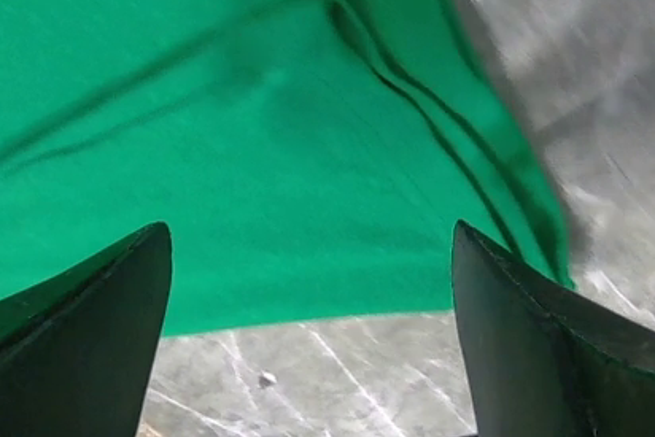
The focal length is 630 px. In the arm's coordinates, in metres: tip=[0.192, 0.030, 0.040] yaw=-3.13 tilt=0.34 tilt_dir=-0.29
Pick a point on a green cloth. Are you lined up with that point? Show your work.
Green cloth: at (112, 8)
Going straight down, the gripper lands at: (345, 158)
Gap right in the image: about -0.063 m
Gap up in the image: about 0.035 m
Image right, in the arm's axes = (cos(yaw), sin(yaw)) = (cos(-3.13), sin(-3.13)) = (-1.000, -0.012)
Image up, in the arm's axes = (-sin(yaw), cos(yaw)) = (0.012, -1.000)
Move = gap right * image right + gap up * image up = -0.063 * (-1.000, -0.012) + 0.035 * (0.012, -1.000) = (0.063, -0.034) m
Target = tip + move = (0.192, 0.030) + (0.063, -0.034) = (0.255, -0.004) m
Distance to move = sqrt(0.063^2 + (-0.034)^2) = 0.072 m
Lined up (within 0.02 m)? 0.072 >= 0.02, so no
